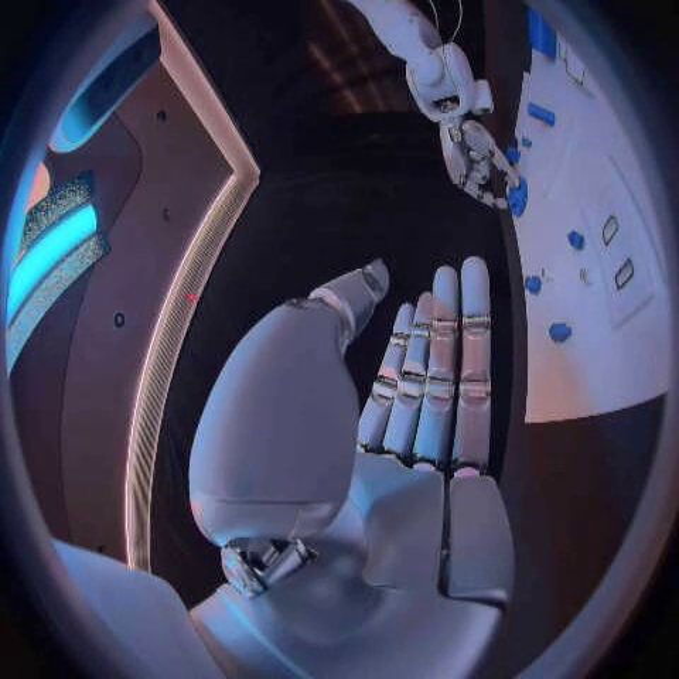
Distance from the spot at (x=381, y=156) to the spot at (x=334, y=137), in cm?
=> 52.0 cm
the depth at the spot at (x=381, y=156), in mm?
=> 1002 mm
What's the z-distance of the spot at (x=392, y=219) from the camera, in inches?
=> 31.8 in
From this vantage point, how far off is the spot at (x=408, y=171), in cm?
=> 87.8 cm
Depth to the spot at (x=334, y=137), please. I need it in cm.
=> 121.5 cm
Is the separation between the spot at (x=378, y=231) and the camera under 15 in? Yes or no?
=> No
